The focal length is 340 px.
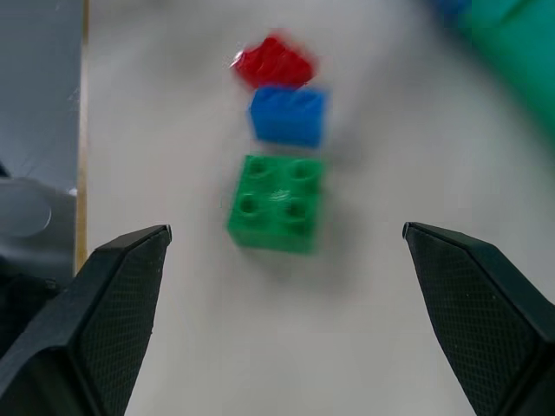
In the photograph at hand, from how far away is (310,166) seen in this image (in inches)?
5.56

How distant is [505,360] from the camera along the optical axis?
6.1 cm

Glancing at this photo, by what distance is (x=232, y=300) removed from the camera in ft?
0.454

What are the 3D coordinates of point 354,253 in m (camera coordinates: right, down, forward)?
(0.034, 0.019, 0.141)

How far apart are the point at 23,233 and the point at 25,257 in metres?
0.022

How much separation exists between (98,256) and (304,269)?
88 millimetres

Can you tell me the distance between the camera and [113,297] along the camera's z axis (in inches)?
2.56

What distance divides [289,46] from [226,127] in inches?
2.16

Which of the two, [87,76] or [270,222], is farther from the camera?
[87,76]

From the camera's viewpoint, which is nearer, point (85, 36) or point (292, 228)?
point (292, 228)

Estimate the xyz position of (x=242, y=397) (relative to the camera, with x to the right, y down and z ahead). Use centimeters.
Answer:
(-1.0, 6.6, 11.8)

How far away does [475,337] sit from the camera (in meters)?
0.069

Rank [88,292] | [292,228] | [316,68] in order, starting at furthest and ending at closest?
[316,68], [292,228], [88,292]

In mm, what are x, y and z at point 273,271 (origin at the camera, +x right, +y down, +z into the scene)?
(0, 27, 144)

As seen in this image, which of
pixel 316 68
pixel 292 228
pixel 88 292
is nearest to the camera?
pixel 88 292

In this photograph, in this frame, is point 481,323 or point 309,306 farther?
point 309,306

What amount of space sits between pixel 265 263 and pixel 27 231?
27.3cm

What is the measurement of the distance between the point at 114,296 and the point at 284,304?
83 mm

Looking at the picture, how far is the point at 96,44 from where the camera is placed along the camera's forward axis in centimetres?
22.8

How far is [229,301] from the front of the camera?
13.8 centimetres

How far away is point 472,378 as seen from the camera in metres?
0.071

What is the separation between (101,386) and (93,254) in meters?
0.027

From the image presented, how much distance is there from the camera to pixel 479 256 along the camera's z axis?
0.071m
